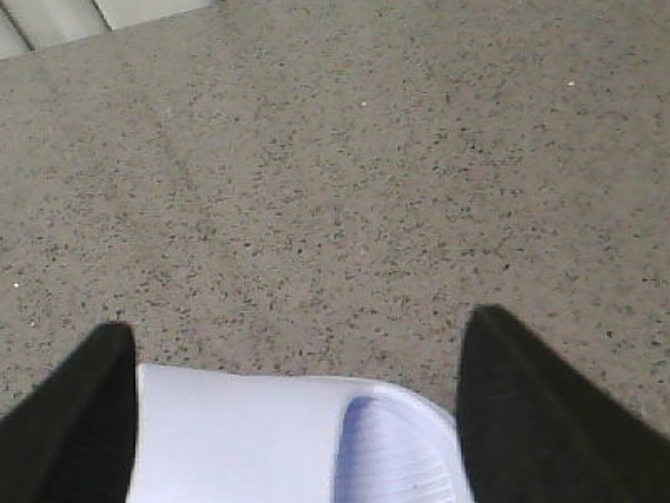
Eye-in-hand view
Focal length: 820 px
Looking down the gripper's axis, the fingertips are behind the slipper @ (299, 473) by 4.6 inches.
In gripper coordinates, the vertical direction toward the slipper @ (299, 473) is down.
